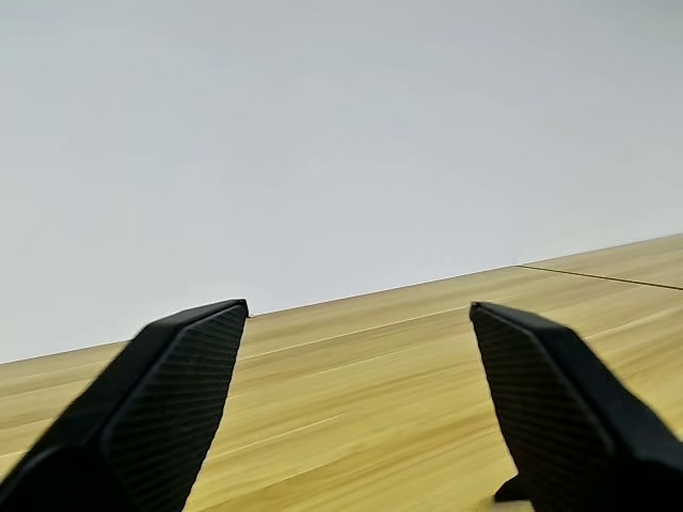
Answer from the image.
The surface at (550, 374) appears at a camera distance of 6.1 cm.
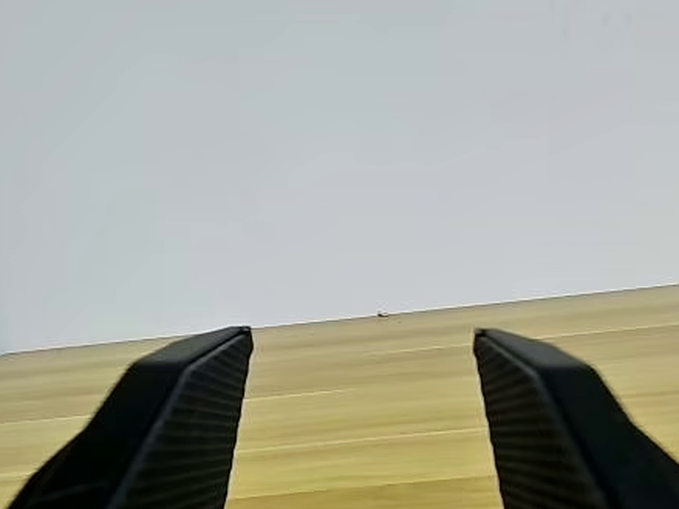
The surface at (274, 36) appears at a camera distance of 70.7 cm.
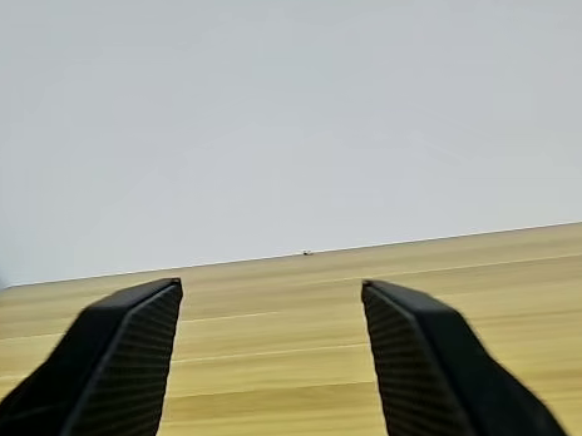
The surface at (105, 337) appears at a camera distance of 6.1 cm.
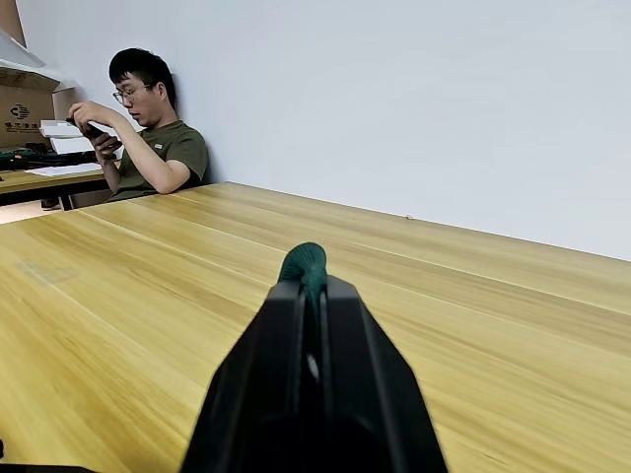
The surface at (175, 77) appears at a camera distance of 106.2 cm.
